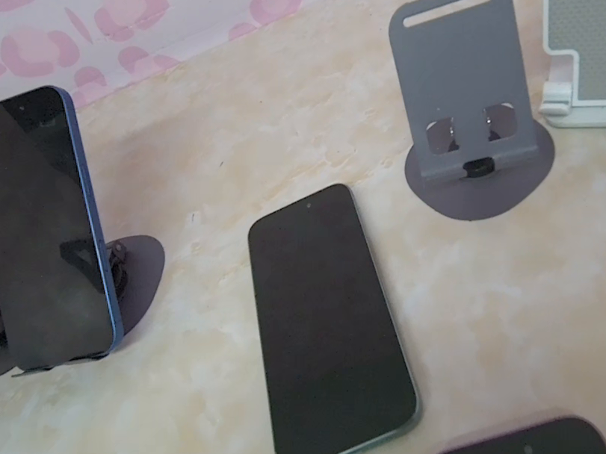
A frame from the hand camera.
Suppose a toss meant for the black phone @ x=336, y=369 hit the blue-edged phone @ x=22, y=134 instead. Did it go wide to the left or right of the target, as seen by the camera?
Left

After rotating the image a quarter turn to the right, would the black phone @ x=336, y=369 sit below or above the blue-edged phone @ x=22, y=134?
Below

